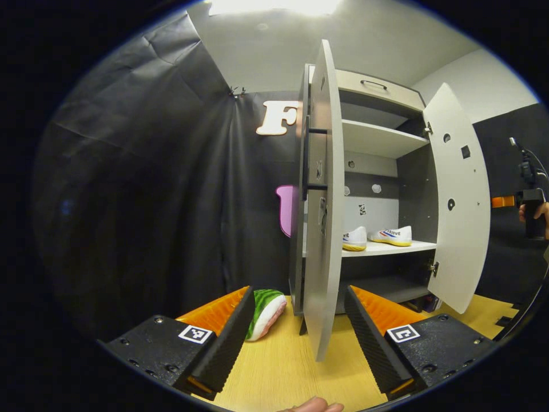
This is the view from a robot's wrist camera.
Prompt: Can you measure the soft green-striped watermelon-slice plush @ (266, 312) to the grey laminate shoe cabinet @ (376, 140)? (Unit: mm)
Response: Around 783 mm.

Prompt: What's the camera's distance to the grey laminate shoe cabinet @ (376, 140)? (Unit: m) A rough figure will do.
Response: Its depth is about 0.57 m.

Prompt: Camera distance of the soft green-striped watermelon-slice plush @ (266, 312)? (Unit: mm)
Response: 476 mm.

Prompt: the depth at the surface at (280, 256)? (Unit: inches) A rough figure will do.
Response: Looks like 36 in.

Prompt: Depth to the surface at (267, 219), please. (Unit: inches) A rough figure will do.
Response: About 37 in.

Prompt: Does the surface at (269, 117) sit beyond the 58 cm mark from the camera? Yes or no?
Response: yes

